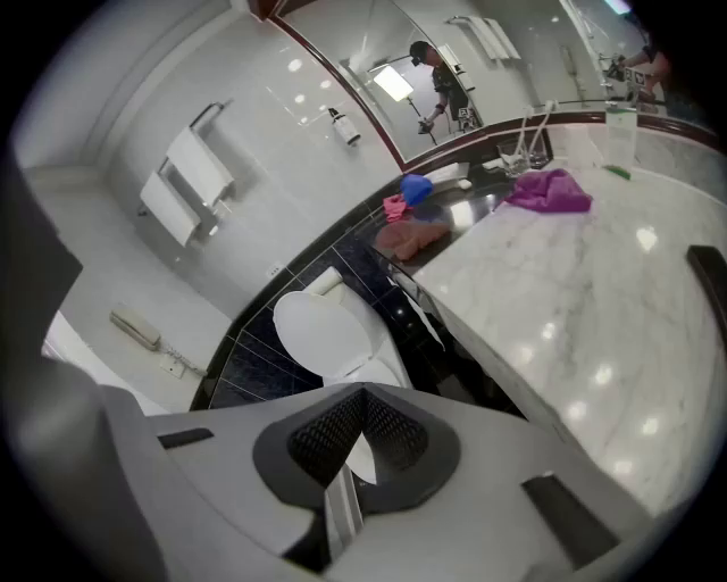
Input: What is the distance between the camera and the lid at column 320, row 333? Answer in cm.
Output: It's about 72.9 centimeters away.
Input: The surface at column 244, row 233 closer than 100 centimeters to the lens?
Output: Yes.
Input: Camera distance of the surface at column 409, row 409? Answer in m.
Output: Roughly 0.072 meters from the viewpoint.
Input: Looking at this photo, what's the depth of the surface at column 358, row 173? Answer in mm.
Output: The camera is 638 millimeters from the surface at column 358, row 173.
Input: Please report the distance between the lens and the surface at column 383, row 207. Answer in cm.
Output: Depth: 73.3 centimeters.
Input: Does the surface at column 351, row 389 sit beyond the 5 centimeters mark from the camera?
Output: Yes.
